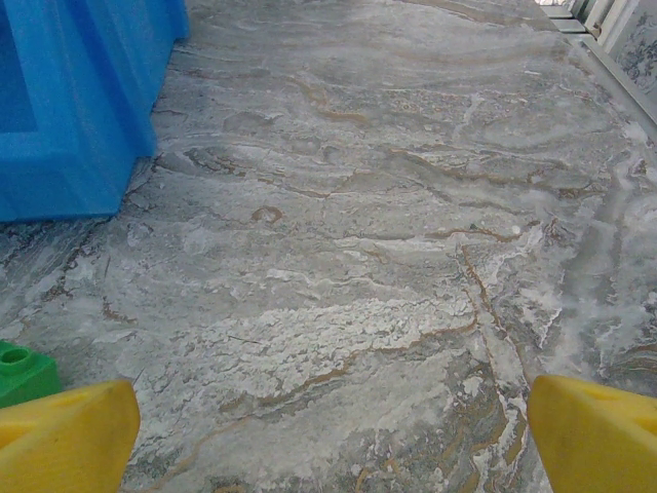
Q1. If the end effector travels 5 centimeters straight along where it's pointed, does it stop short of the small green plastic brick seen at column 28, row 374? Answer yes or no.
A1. no

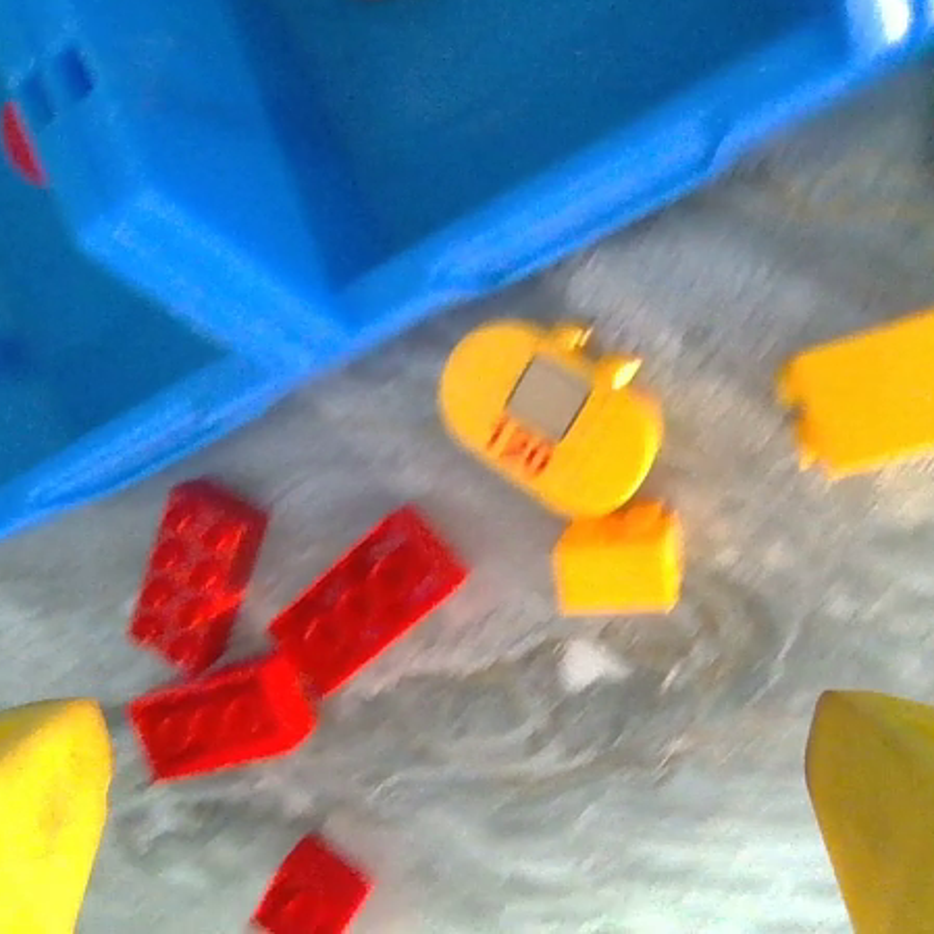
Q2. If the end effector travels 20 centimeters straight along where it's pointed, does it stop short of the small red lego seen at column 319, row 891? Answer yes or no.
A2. no

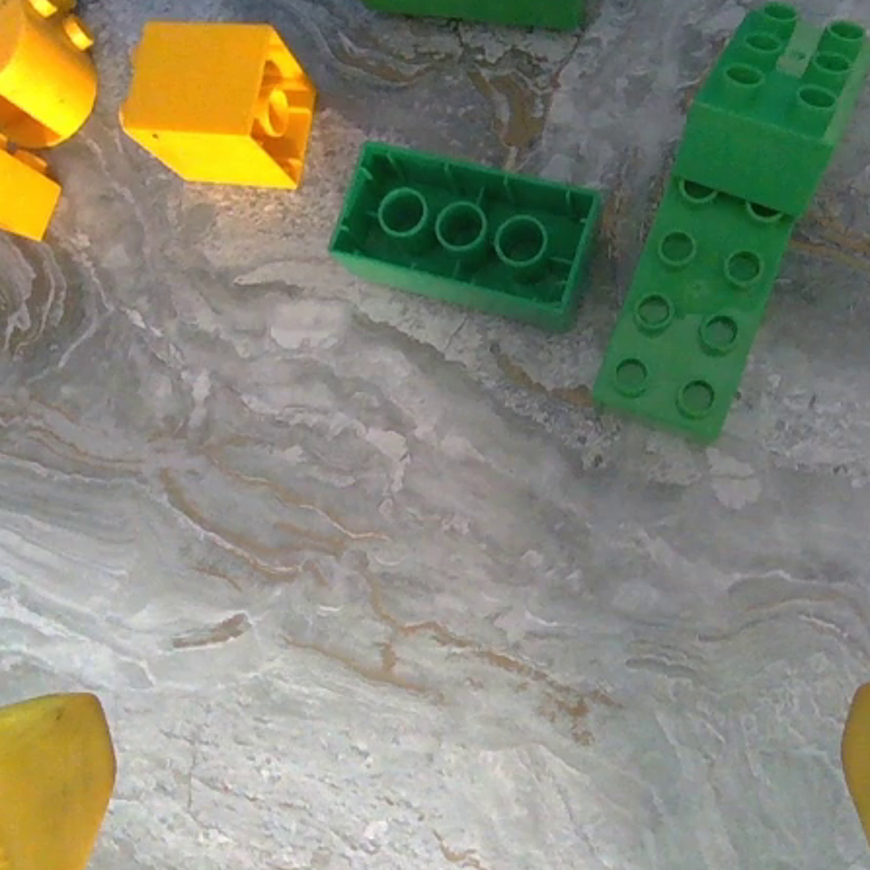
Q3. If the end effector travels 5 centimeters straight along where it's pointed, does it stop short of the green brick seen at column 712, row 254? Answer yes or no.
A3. yes

